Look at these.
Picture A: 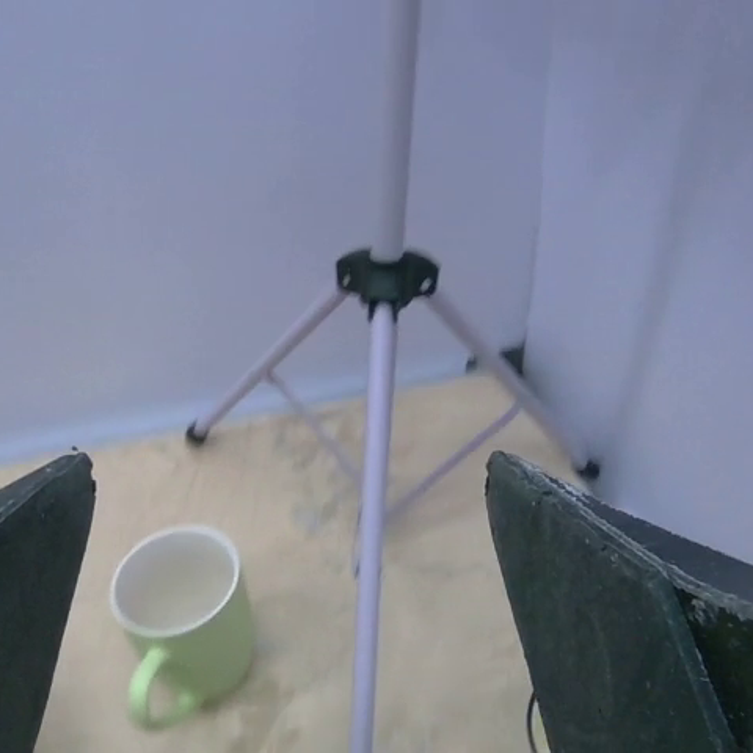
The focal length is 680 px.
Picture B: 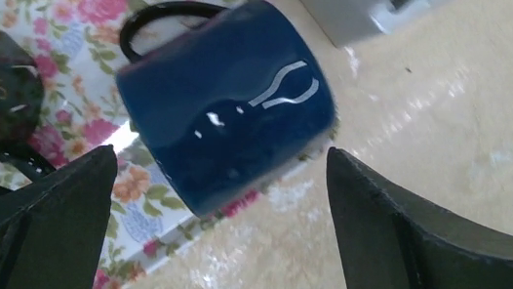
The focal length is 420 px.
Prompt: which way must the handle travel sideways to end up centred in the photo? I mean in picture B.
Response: Right

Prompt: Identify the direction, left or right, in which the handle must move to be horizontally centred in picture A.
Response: Right

